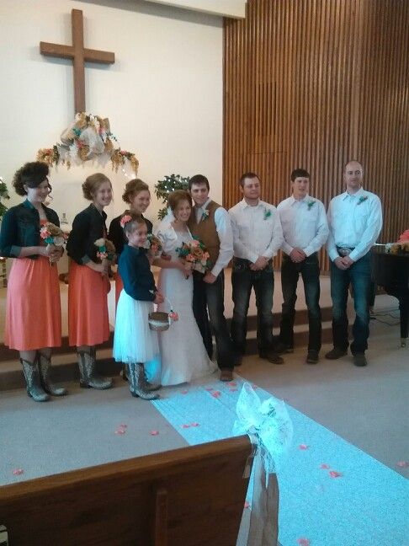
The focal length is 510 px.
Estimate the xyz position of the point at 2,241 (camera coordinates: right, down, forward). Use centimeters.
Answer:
(-133, -21, 334)

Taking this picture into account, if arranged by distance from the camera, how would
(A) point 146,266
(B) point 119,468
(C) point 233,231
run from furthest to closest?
(C) point 233,231 > (A) point 146,266 > (B) point 119,468

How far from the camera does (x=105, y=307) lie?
3730 mm

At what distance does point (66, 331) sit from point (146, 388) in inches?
44.3

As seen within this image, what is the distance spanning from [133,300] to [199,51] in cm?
556

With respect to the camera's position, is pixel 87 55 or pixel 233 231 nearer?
pixel 233 231

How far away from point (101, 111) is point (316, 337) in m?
4.67

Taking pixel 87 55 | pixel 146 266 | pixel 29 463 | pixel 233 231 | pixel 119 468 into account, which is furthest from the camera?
pixel 87 55

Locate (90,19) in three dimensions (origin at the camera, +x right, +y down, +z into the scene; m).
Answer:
(-1.58, -3.50, 7.03)

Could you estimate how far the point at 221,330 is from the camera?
4.04 metres

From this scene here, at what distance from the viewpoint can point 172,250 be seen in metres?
3.80

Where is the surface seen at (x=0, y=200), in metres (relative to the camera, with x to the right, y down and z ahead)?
(-2.58, -0.91, 6.43)

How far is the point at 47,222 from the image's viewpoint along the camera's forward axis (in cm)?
341

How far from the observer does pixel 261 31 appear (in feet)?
25.3

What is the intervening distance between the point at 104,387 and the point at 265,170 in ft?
17.0

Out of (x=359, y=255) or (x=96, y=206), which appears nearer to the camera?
(x=96, y=206)

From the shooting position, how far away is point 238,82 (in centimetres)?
802

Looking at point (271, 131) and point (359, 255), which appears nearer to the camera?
point (359, 255)

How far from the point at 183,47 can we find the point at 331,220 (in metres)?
4.52

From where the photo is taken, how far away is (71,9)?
684 cm

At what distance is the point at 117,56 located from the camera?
724cm

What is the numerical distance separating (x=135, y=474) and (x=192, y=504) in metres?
0.22

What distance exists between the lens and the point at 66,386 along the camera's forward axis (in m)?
3.86
